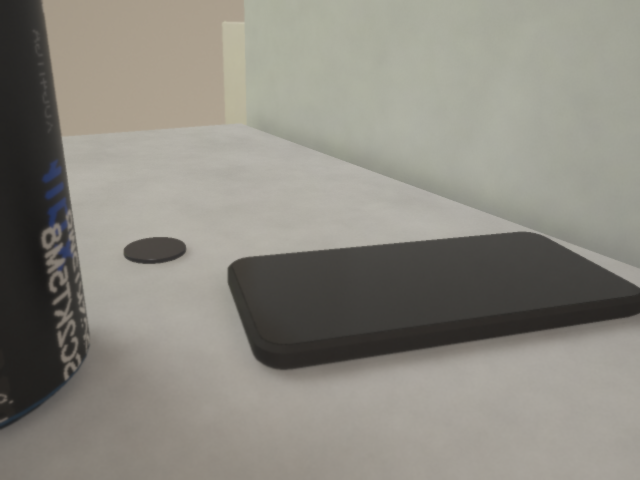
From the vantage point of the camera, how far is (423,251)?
22.3cm

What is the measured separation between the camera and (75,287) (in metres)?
0.15

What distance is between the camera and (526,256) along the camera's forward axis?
0.22 m

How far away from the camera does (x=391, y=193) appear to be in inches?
12.89

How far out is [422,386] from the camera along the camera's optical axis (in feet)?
0.50

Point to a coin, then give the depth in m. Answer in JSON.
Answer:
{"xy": [154, 250], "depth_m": 0.232}

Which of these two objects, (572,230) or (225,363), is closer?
(225,363)

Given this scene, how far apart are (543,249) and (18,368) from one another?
0.19 metres

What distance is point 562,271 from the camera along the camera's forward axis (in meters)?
0.21

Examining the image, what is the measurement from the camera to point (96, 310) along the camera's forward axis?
0.19m

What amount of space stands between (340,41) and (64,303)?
0.31 m

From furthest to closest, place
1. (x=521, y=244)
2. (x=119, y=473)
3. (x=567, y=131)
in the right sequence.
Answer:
(x=567, y=131) > (x=521, y=244) > (x=119, y=473)

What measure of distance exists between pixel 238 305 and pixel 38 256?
6.9 centimetres

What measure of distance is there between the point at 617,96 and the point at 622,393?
144 mm

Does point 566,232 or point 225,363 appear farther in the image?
point 566,232

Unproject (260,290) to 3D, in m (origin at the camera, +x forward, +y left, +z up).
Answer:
(0.187, 0.020, -0.017)

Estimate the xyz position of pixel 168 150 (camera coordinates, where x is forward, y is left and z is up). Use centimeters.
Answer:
(41.6, 11.4, 6.7)

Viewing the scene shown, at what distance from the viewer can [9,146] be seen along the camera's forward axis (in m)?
0.12
